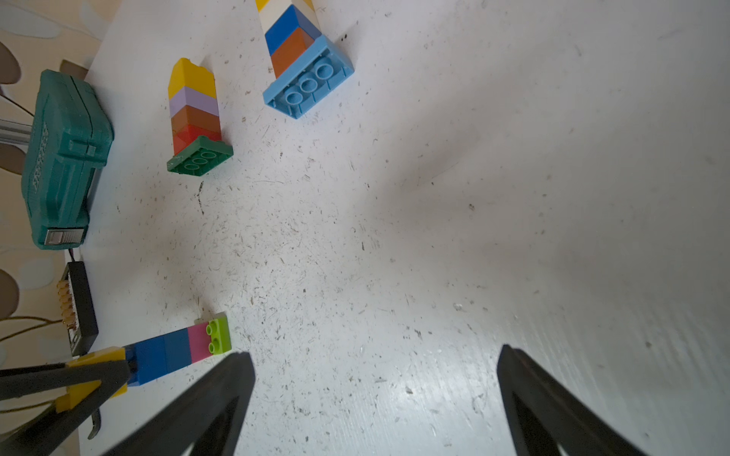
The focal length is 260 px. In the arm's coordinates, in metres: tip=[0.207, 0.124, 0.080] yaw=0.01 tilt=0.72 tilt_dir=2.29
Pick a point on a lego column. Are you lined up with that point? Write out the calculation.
Lego column: at (310, 64)
Spot straight below the gripper: (431, 316)
Error right in the picture ~ -0.074 m
Error up in the picture ~ 0.157 m
Picture right, in the arm's axes = (cos(yaw), sin(yaw)) = (cos(0.01), sin(0.01)) = (1.000, 0.010)
Picture up, in the arm's axes = (-sin(yaw), cos(yaw)) = (-0.010, 1.000)
Move = error right * picture right + error up * picture up = -0.074 * (1.000, 0.010) + 0.157 * (-0.010, 1.000) = (-0.076, 0.156) m
Target = tip + move = (0.207, 0.124) + (-0.076, 0.156) = (0.131, 0.280) m
Distance to move = sqrt((-0.076)**2 + 0.156**2) = 0.174 m
Lined up (within 0.02 m)? 0.174 >= 0.02, so no
